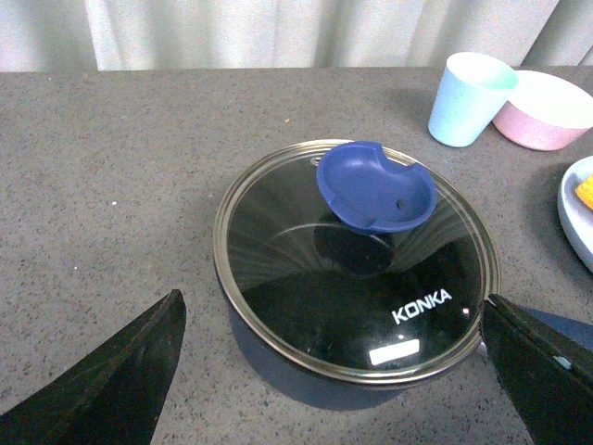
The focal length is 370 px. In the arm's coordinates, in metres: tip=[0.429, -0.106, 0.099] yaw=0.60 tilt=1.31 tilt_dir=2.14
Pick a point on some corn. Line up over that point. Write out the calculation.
Corn: at (586, 189)
Going straight down, the gripper lands: below the image
Offset right in the image ≈ 0.297 m
Offset up in the image ≈ 0.231 m
Image right, in the arm's axes = (cos(yaw), sin(yaw)) = (cos(0.60), sin(0.60)) = (0.825, 0.565)
Image up, in the arm's axes = (-sin(yaw), cos(yaw)) = (-0.565, 0.825)
Move = offset right * image right + offset up * image up = 0.297 * (0.825, 0.565) + 0.231 * (-0.565, 0.825) = (0.115, 0.358) m
Target = tip + move = (0.429, -0.106) + (0.115, 0.358) = (0.544, 0.252) m
Distance to move = sqrt(0.115^2 + 0.358^2) = 0.376 m
Already lined up (within 0.02 m)? 0.376 >= 0.02, so no
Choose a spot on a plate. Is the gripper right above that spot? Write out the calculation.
Plate: at (575, 213)
Going straight down, the gripper lands: below the image
Offset right in the image ≈ 0.288 m
Offset up in the image ≈ 0.212 m
Image right, in the arm's axes = (cos(yaw), sin(yaw)) = (cos(0.60), sin(0.60)) = (0.825, 0.565)
Image up, in the arm's axes = (-sin(yaw), cos(yaw)) = (-0.565, 0.825)
Move = offset right * image right + offset up * image up = 0.288 * (0.825, 0.565) + 0.212 * (-0.565, 0.825) = (0.118, 0.338) m
Target = tip + move = (0.429, -0.106) + (0.118, 0.338) = (0.547, 0.232) m
Distance to move = sqrt(0.118^2 + 0.338^2) = 0.358 m
Lined up (within 0.02 m)? 0.358 >= 0.02, so no
